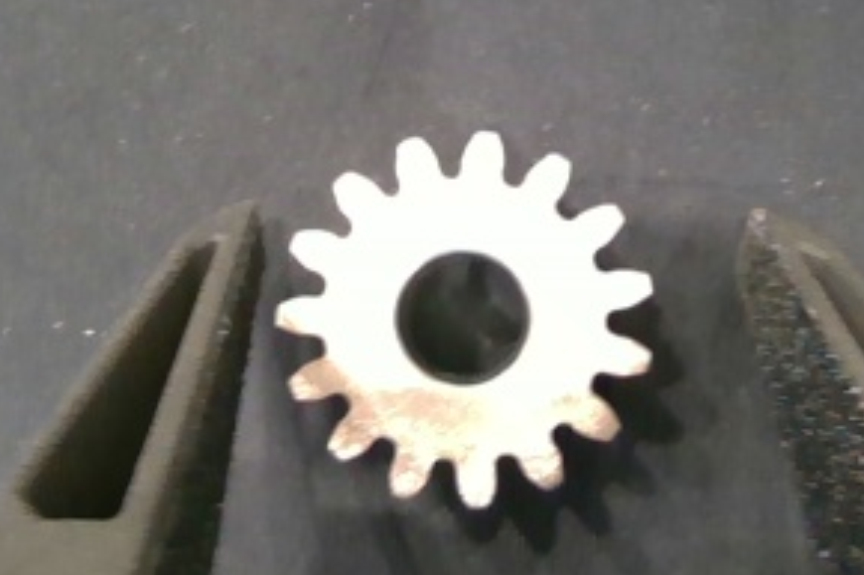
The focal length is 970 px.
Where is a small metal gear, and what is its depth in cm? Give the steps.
Pixel: (475, 418)
Edge pixels: (457, 483), (471, 137)
Size in the image = sqrt((471 - 457)**2 + (483 - 137)**2) = 346 px
Actual size ~ 4.0 cm
Distance from the camera = focal length * actual size / size in the image = 970 * 4.0 / 346 = 11.2 cm
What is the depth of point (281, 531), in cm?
13.4
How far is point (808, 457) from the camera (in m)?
0.100
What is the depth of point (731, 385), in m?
0.132
